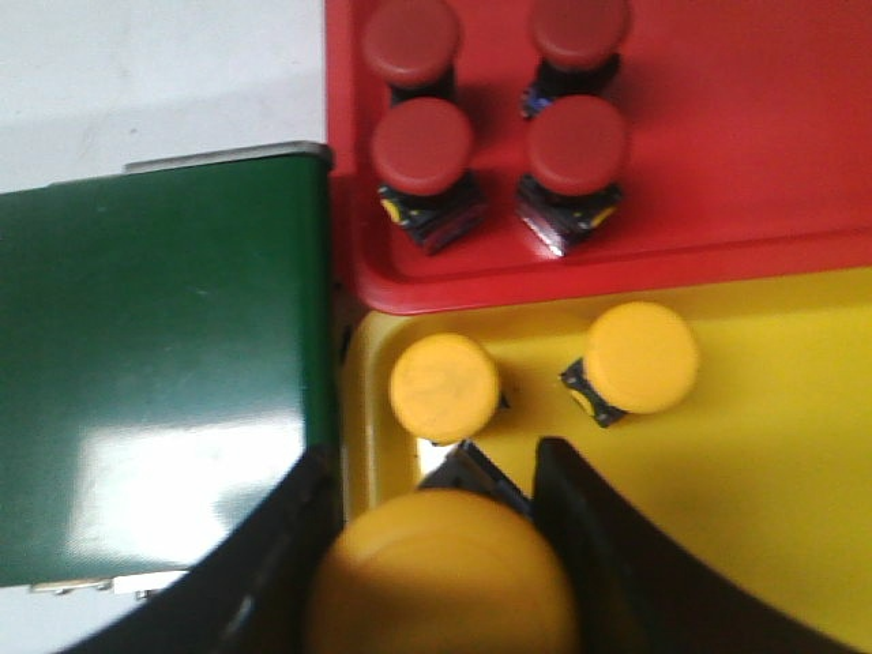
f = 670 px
(1) If the gripper fingers can only open to 5 cm, is the yellow button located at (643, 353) too wide to fit between them? Answer yes or no.
Solution: No.
(2) Taking the yellow button as the starting point, is the red tray located at (743, 96) up or down in the frame?
Solution: Up.
(3) If the robot picked up the yellow tray located at (752, 473), which way would it have to carry it in the image to reach the red tray located at (743, 96), down or up?
Solution: Up.
(4) Which horizontal direction must the red tray located at (743, 96) itself travel to be centred in the picture?
Solution: Left.
